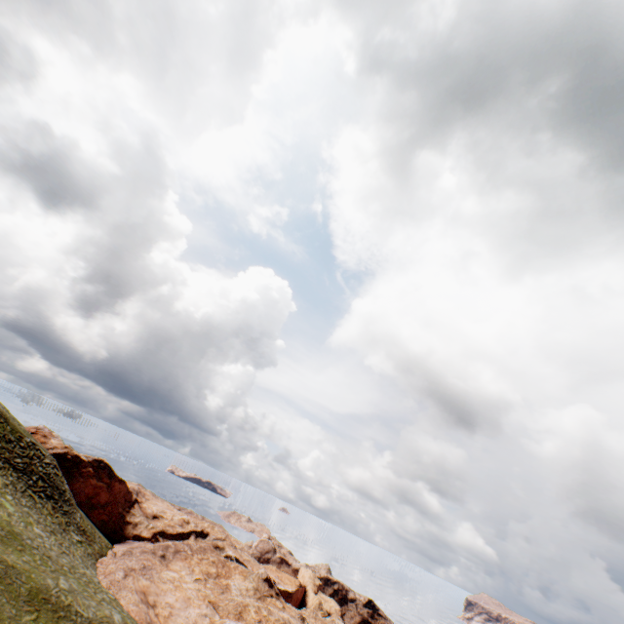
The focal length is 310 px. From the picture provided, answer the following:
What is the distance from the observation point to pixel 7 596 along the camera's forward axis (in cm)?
1775

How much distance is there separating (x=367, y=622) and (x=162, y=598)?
7191 centimetres

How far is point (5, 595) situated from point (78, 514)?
1026 inches

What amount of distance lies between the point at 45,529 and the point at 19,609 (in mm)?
16466

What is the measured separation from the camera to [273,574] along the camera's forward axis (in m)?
69.6

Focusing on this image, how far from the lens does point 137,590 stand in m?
31.8

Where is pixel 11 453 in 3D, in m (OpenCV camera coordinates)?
(-33.65, 15.87, 34.91)

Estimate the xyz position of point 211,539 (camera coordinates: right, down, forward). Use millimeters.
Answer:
(-22257, 50212, 68812)

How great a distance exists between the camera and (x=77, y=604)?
71.9 feet

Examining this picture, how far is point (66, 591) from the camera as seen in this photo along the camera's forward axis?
22281 mm

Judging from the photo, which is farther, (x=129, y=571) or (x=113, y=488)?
(x=113, y=488)

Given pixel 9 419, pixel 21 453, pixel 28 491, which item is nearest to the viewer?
pixel 28 491

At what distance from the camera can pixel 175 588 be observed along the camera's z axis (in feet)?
121

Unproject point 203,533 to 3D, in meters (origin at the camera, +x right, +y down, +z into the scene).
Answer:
(-24.26, 49.50, 69.62)

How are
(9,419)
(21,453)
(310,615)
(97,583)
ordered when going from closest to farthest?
(97,583) < (21,453) < (9,419) < (310,615)

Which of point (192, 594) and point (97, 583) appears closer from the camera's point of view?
point (97, 583)

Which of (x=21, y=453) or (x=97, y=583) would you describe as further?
(x=21, y=453)

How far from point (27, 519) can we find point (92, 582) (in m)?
8.49

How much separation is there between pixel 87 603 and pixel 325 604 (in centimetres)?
6865

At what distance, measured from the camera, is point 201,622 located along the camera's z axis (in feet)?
108

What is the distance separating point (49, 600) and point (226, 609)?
2661 centimetres

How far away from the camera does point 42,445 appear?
4491 centimetres

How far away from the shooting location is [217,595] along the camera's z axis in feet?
144
